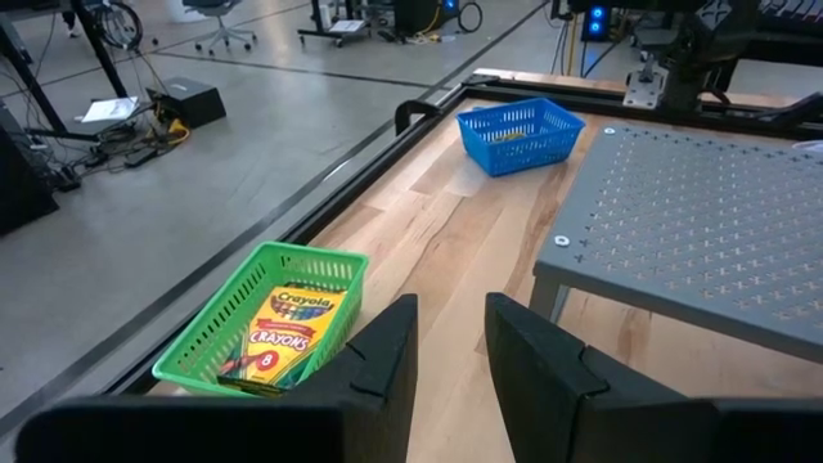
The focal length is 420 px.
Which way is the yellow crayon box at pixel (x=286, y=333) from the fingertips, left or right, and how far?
Left by 0.117 m

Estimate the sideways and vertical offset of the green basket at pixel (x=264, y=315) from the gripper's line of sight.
Left by 0.141 m, then down by 0.133 m

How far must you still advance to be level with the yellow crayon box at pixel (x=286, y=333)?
0.197 m

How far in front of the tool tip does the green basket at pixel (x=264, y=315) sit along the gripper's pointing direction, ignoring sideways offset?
0.217 m

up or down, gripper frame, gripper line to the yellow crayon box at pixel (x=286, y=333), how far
Down by 0.138 m

